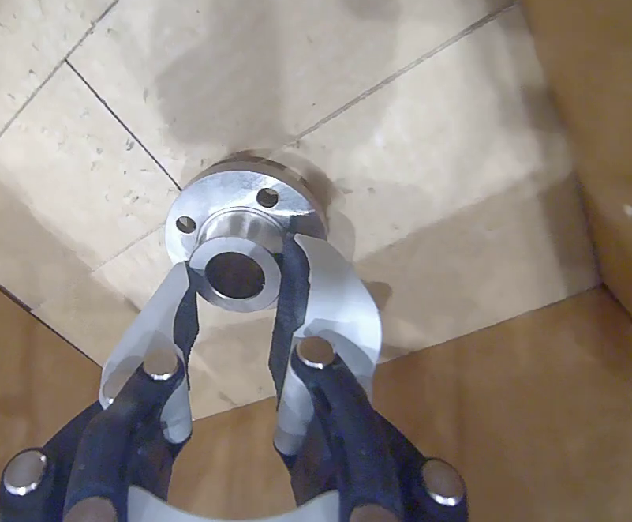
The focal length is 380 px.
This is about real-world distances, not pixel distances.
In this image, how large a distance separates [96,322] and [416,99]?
169 mm

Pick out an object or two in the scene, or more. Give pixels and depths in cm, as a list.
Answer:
- round metal flange (225,208): 12.1 cm

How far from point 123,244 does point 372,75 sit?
0.112 m

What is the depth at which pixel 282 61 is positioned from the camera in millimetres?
112

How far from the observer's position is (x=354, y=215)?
0.141 m

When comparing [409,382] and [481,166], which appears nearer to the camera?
[481,166]

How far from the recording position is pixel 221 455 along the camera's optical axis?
19.4cm

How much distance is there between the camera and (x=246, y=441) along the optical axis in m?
0.194

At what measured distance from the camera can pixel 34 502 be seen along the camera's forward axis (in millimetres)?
55

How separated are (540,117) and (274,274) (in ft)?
0.303

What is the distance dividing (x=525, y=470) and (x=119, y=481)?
12.7cm

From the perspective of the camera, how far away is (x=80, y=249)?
0.148 meters

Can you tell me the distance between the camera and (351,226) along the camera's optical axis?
143 mm

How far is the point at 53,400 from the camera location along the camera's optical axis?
161mm

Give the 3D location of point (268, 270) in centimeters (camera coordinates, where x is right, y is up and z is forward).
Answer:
(-1.6, -0.4, 12.2)

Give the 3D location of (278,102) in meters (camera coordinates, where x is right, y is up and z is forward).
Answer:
(-0.012, 0.048, 0.118)

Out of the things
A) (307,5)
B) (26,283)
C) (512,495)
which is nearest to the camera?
(307,5)

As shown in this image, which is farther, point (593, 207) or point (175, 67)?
point (593, 207)
